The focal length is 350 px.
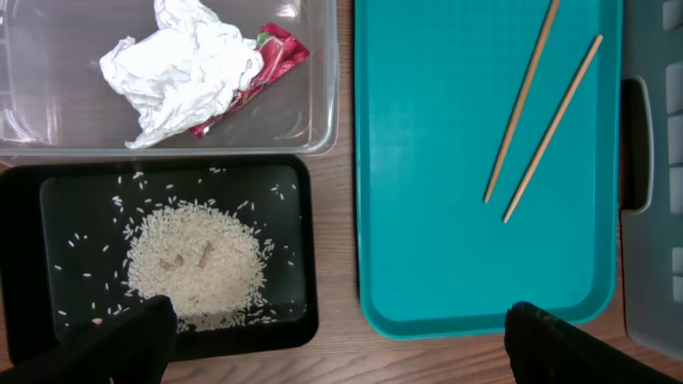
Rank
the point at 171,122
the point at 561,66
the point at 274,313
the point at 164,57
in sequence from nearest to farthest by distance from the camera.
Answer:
1. the point at 171,122
2. the point at 164,57
3. the point at 274,313
4. the point at 561,66

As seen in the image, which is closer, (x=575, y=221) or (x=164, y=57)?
(x=164, y=57)

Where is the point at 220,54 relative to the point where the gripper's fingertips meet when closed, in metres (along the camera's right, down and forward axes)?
(-0.104, -0.152, 0.201)

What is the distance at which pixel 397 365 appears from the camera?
0.39 meters

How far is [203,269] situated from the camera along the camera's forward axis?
35.2 centimetres

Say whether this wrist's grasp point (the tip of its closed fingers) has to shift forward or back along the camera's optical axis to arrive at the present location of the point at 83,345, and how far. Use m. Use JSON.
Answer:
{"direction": "back", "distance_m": 0.031}

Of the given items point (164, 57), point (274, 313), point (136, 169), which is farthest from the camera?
point (274, 313)

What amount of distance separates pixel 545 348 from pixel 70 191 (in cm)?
40.2

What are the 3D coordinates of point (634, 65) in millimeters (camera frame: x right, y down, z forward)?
(327, -143, 385)

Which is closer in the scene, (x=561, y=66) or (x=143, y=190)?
(x=143, y=190)

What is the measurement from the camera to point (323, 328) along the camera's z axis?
37.6cm

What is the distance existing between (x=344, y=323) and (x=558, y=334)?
32.8 centimetres

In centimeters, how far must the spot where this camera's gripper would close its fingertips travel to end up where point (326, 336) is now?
30.8

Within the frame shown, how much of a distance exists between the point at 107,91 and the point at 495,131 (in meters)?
0.40

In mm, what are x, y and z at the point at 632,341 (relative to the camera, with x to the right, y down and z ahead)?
(361, 185, 428)

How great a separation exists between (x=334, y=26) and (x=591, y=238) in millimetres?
383

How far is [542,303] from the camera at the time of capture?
40.6 centimetres

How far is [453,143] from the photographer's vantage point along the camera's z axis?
0.38 m

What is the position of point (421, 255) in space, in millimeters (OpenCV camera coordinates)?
(87, 69, 383)

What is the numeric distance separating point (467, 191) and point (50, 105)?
42.9cm

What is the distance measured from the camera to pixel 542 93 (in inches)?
15.35

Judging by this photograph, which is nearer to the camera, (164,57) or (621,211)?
(164,57)

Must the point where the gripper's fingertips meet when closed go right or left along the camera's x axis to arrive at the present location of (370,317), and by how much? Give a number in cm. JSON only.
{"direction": "right", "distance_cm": 3.1}

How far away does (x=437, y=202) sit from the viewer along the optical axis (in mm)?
382

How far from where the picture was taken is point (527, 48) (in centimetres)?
38.5

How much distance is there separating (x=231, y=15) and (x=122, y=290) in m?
0.30

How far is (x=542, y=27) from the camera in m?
0.38
